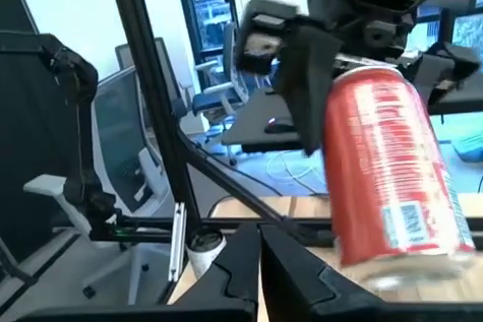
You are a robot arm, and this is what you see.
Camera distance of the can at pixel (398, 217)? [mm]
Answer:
152 mm.
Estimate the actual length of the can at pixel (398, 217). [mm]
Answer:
124 mm.
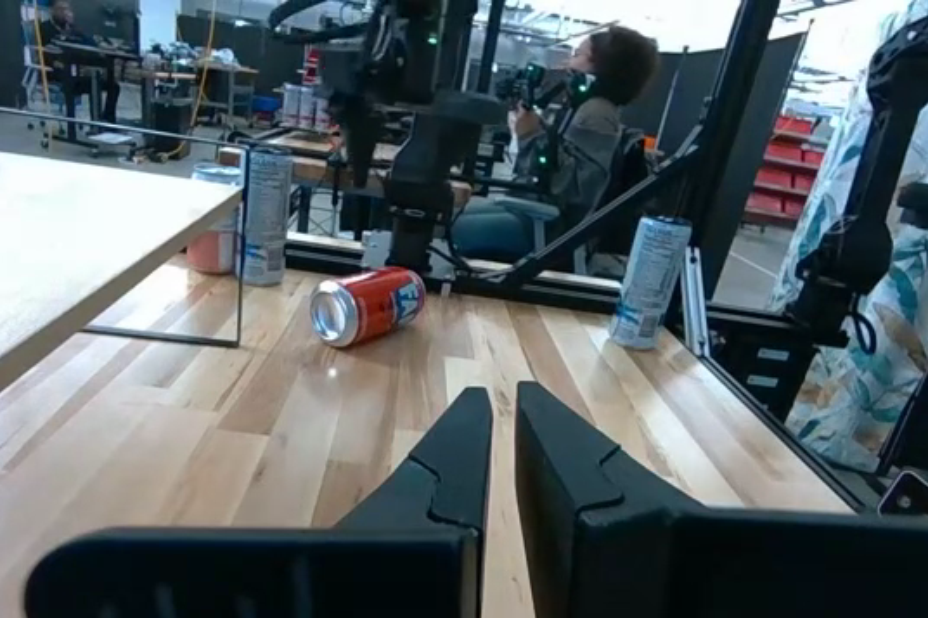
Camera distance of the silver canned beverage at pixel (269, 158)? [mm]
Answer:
619 mm.
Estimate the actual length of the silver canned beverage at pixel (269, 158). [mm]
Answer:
161 mm.
